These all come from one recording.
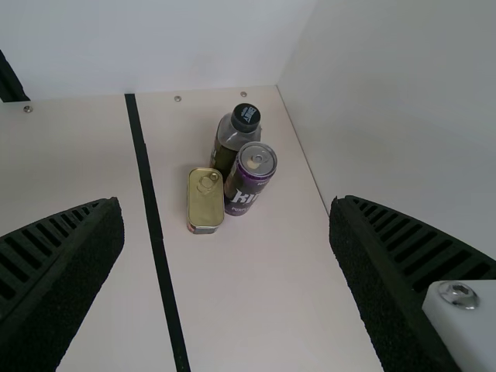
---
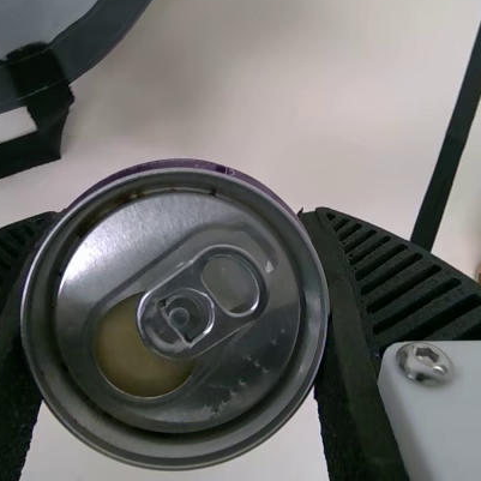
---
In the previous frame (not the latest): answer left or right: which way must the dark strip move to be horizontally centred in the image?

right

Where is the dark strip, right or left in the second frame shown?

right

